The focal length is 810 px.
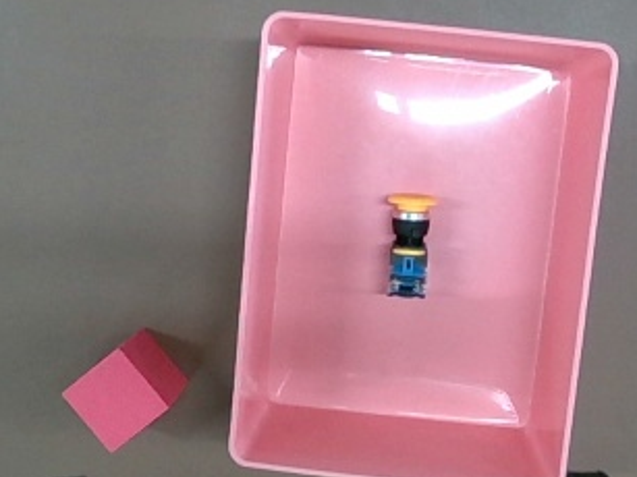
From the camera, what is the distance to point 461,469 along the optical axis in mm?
595

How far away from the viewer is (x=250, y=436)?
2.006ft

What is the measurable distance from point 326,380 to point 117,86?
11.60 inches

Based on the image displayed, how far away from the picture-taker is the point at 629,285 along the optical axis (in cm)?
63.5

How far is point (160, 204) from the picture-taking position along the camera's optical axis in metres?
0.667

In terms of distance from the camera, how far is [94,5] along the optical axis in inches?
25.47

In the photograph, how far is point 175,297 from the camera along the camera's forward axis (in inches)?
26.72

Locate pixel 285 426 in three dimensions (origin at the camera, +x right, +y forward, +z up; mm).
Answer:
(-25, 645, -147)

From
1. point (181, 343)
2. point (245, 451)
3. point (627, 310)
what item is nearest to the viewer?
point (245, 451)

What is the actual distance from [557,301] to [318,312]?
0.192 m

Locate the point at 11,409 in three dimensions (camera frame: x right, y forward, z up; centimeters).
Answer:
(-25.9, 71.0, -14.4)

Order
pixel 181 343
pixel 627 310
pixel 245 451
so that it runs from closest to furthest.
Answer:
pixel 245 451
pixel 627 310
pixel 181 343

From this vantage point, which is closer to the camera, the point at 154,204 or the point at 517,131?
the point at 517,131

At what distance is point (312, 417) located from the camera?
660 millimetres

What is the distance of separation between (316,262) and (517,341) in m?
0.177

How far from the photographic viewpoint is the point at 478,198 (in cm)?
63.5

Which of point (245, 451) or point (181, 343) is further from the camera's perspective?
point (181, 343)

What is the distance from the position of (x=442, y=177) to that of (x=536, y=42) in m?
0.144

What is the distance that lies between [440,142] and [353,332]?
17.2 cm

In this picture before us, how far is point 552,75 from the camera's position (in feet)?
2.009

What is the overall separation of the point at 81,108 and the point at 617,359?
482 mm

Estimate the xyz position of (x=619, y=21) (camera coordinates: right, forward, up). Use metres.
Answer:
(0.236, 0.604, 0.170)
